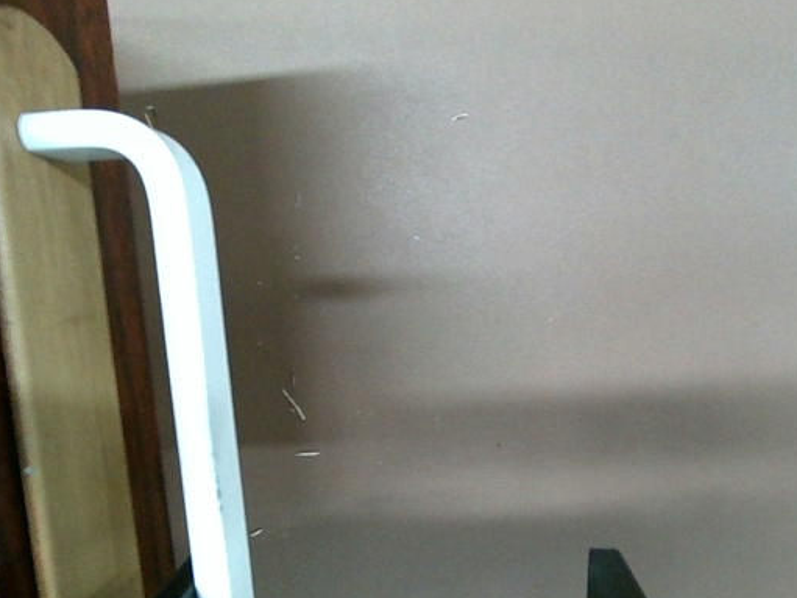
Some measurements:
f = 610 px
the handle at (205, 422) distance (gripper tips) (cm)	7.4
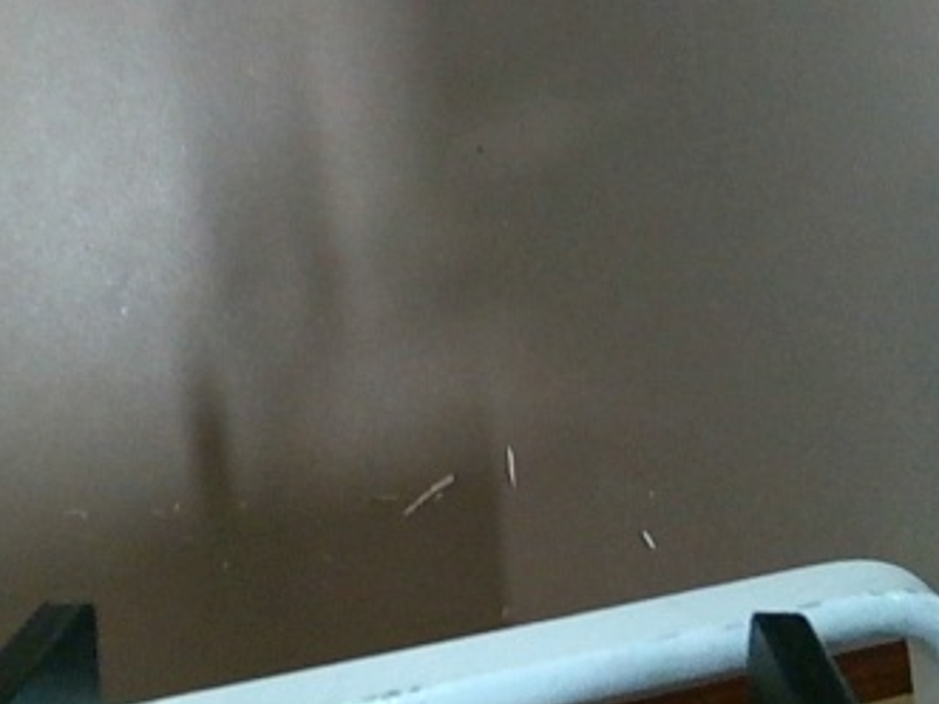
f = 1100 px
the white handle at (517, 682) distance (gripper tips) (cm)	1.5
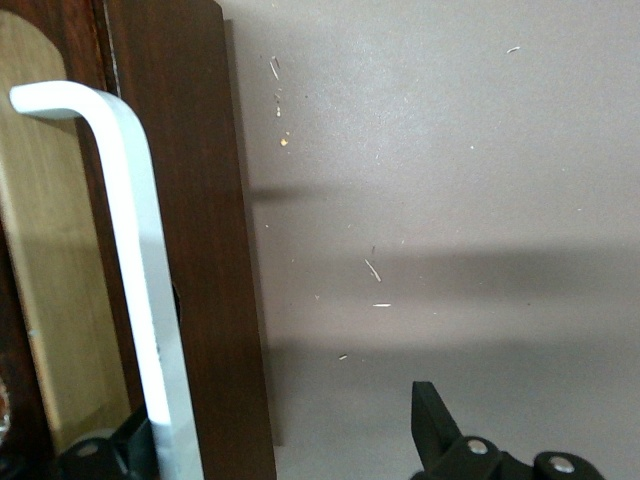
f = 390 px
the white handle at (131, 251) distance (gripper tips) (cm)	9.3
